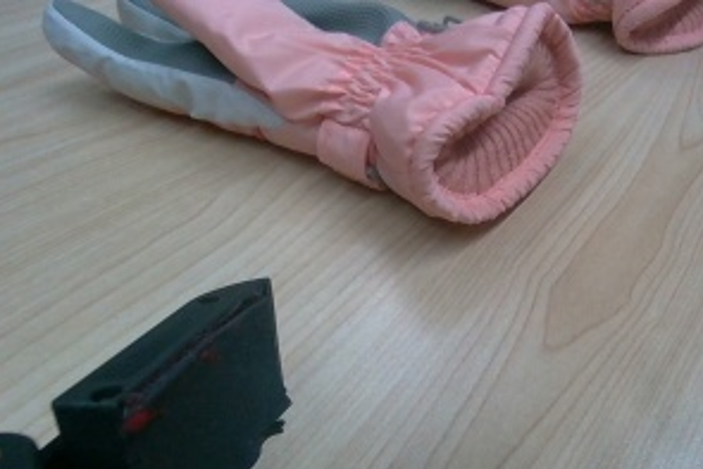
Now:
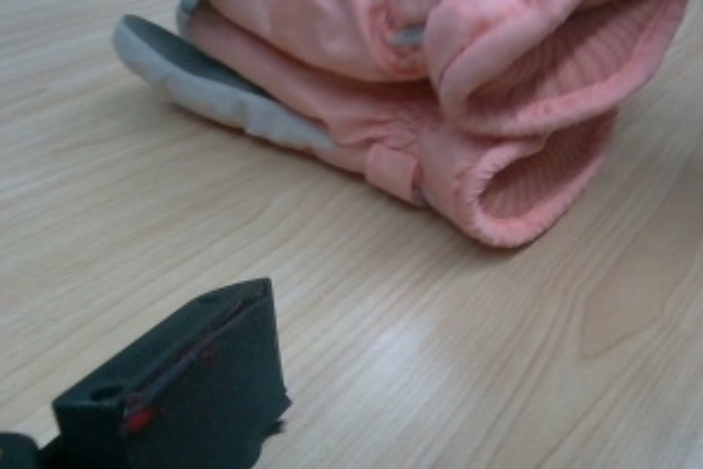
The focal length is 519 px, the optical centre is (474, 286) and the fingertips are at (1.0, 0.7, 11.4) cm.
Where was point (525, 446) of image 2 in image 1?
[485, 446]
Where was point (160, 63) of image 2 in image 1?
[94, 47]
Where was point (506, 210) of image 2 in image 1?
[465, 185]
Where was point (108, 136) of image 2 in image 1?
[42, 130]
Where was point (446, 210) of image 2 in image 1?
[401, 185]
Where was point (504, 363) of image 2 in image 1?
[463, 357]
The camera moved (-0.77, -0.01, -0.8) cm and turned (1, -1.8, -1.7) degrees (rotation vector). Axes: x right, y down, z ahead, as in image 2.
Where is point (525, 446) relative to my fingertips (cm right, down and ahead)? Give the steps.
Same point in image 1: (485, 446)
Lens distortion: small
With the camera's turn undone = (485, 446) rotated by (-1, 1.8, 1.7) degrees = (497, 457)
Disparity in x = 497 - 525 = -28 px
Pixels from centre = 497 - 474 = 23 px
Depth = (focal length * move right - pixels from centre * move ahead) / disparity = (519 * (-0.77) - 23 * (-0.8)) / (-28) = (-399.63 - (-18.4)) / (-28) = -381.23 / (-28) = 13.6 cm
Right of the camera = (x - centre x) * depth / focal length = (525 - 474) * 13.6 / 519 = 1.3 cm
Down from the camera = (y - centre y) * depth / focal length = (446 - 286) * 13.6 / 519 = 4.2 cm
From the fingertips = (right, down, depth) - fingertips = (1.3, 4.2, 13.6) - (1.0, 0.7, 11.4) = (0.3, 3.5, 2.2) cm
Between the fingers? no
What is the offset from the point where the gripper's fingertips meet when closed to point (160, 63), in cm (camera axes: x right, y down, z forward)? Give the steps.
Same point in image 1: (94, 47)
Lens distortion: small
With the camera's turn undone = (94, 47) rotated by (-1, 1.8, 1.7) degrees = (128, 52)
Disparity in x = 128 - 160 = -32 px
Pixels from centre = 128 - 474 = -346 px
Depth = (focal length * move right - pixels from centre * move ahead) / disparity = (519 * (-0.77) - (-346) * (-0.8)) / (-32) = (-399.63 - 276.8) / (-32) = -676.43 / (-32) = 21.1 cm
Right of the camera ~ -12.9 cm
Down from the camera ~ -9.2 cm
From the fingertips = (right, down, depth) - fingertips = (-12.9, -9.2, 21.1) - (1.0, 0.7, 11.4) = (-13.9, -9.9, 9.7) cm
Between the fingers? no
